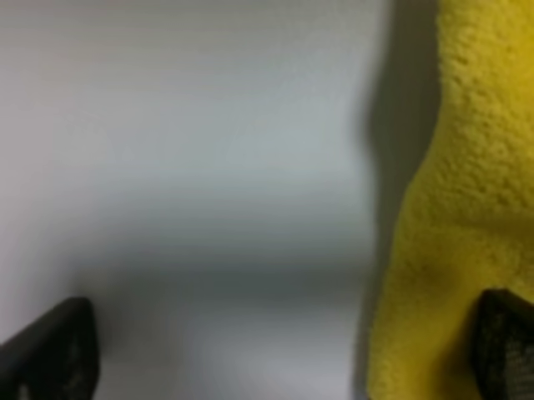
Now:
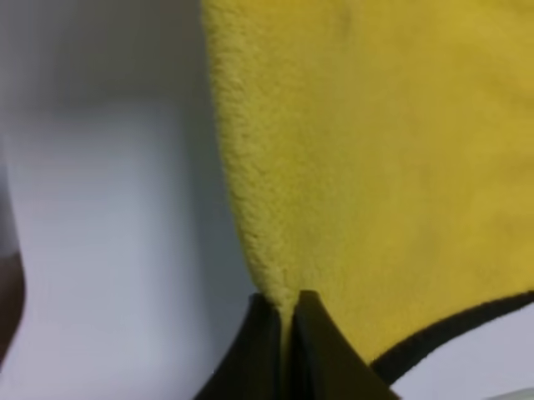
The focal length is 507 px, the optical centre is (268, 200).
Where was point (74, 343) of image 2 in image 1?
out of view
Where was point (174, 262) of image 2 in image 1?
[94, 265]
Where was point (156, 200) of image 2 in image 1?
[83, 139]
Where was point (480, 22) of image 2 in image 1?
out of view
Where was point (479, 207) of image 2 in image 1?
out of view
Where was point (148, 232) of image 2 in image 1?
[52, 196]
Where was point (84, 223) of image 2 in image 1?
out of view
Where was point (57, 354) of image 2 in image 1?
out of view
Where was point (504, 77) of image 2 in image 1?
out of view
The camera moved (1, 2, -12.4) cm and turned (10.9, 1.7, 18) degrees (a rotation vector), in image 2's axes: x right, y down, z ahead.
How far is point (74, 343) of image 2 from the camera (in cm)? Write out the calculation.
In image 1: out of view, so can't triangulate
Depth ≈ 23.3 cm
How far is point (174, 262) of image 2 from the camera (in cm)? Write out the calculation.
In image 1: (94, 265)
Lens distortion: small
Without the rotation = (94, 265) rotated by (-10.9, -1.7, -18) degrees = (113, 424)
Disparity in y = 424 − 262 = 162 px
Pixels from centre = 424 − 200 = 224 px
Depth = (focal length × move down − pixels from centre × move ahead) ÷ disparity = (507 × 2 − 224 × (-12.4)) ÷ 162 = (1014 − (-2777.6)) ÷ 162 = 3791.6 ÷ 162 = 23.4 cm
